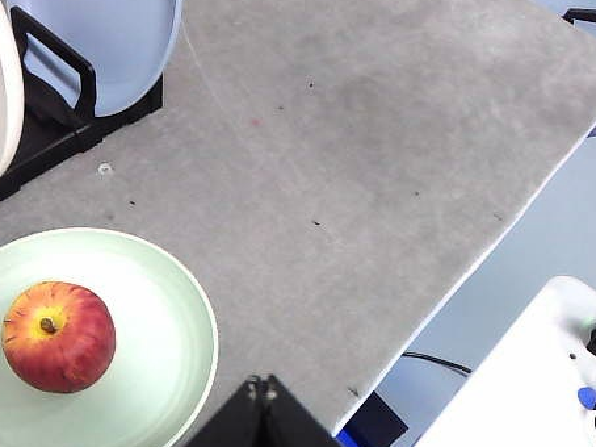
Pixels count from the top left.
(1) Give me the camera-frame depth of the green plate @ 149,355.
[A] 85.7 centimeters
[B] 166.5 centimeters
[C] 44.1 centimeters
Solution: C
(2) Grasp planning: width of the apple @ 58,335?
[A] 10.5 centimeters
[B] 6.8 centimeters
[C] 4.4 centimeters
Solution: B
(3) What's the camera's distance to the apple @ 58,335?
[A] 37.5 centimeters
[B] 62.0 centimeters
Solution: A
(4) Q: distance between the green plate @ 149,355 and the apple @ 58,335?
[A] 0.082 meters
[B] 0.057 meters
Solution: A
